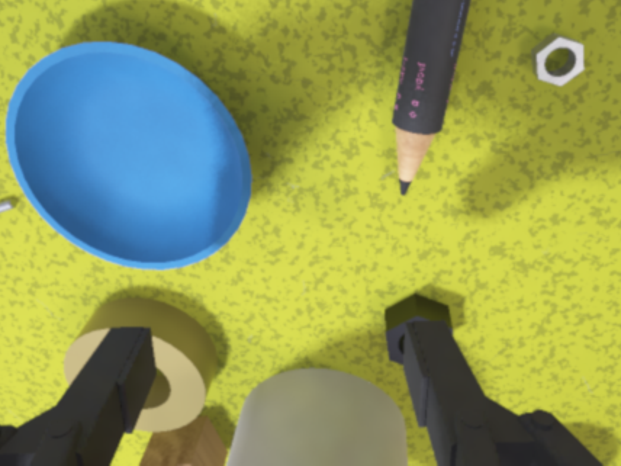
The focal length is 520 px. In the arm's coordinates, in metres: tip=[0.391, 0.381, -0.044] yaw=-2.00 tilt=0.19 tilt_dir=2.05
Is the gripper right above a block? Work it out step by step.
Block: pixel (186, 446)
Spot straight below the gripper: (303, 240)
Offset right in the image: about -0.056 m
Offset up in the image: about -0.107 m
Image right, in the arm's axes = (cos(yaw), sin(yaw)) = (cos(-2.00), sin(-2.00)) = (-0.416, -0.909)
Image up, in the arm's axes = (-sin(yaw), cos(yaw)) = (0.909, -0.416)
Move = offset right * image right + offset up * image up = -0.056 * (-0.416, -0.909) + (-0.107) * (0.909, -0.416) = (-0.074, 0.095) m
Target = tip + move = (0.391, 0.381) + (-0.074, 0.095) = (0.317, 0.476) m
Length of the move = sqrt((-0.074)^2 + 0.095^2) = 0.120 m
Lined up (within 0.02 m)? 0.120 >= 0.02, so no
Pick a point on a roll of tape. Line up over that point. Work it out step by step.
Roll of tape: pixel (174, 356)
Spot straight below the gripper: (303, 240)
Offset right in the image: about -0.051 m
Offset up in the image: about -0.047 m
Image right, in the arm's axes = (cos(yaw), sin(yaw)) = (cos(-2.00), sin(-2.00)) = (-0.416, -0.909)
Image up, in the arm's axes = (-sin(yaw), cos(yaw)) = (0.909, -0.416)
Move = offset right * image right + offset up * image up = -0.051 * (-0.416, -0.909) + (-0.047) * (0.909, -0.416) = (-0.022, 0.066) m
Target = tip + move = (0.391, 0.381) + (-0.022, 0.066) = (0.369, 0.447) m
Length of the move = sqrt((-0.022)^2 + 0.066^2) = 0.070 m
Lined up before the move (within 0.02 m)? 0.070 >= 0.02, so no
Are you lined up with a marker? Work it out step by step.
Marker: pixel (436, 29)
Spot straight below the gripper: (303, 240)
Offset right in the image: about 0.041 m
Offset up in the image: about 0.083 m
Image right, in the arm's axes = (cos(yaw), sin(yaw)) = (cos(-2.00), sin(-2.00)) = (-0.416, -0.909)
Image up, in the arm's axes = (-sin(yaw), cos(yaw)) = (0.909, -0.416)
Move = offset right * image right + offset up * image up = 0.041 * (-0.416, -0.909) + 0.083 * (0.909, -0.416) = (0.058, -0.072) m
Target = tip + move = (0.391, 0.381) + (0.058, -0.072) = (0.449, 0.309) m
Length of the move = sqrt(0.058^2 + (-0.072)^2) = 0.092 m
Lined up (within 0.02 m)? 0.092 >= 0.02, so no
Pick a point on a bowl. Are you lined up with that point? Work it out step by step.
Bowl: pixel (128, 156)
Spot straight below the gripper: (303, 240)
Offset right in the image: about -0.062 m
Offset up in the image: about 0.035 m
Image right, in the arm's axes = (cos(yaw), sin(yaw)) = (cos(-2.00), sin(-2.00)) = (-0.416, -0.909)
Image up, in the arm's axes = (-sin(yaw), cos(yaw)) = (0.909, -0.416)
Move = offset right * image right + offset up * image up = -0.062 * (-0.416, -0.909) + 0.035 * (0.909, -0.416) = (0.058, 0.042) m
Target = tip + move = (0.391, 0.381) + (0.058, 0.042) = (0.449, 0.423) m
Length of the move = sqrt(0.058^2 + 0.042^2) = 0.072 m
Lined up (within 0.02 m)? 0.072 >= 0.02, so no
